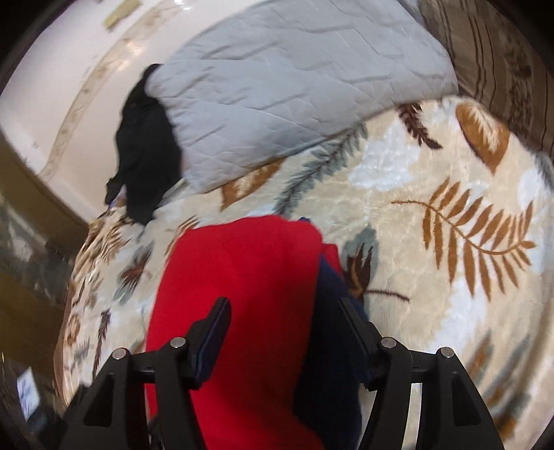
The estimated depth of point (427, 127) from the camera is 8 in.
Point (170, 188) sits 19 in from the camera.
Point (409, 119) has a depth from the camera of 9 in.
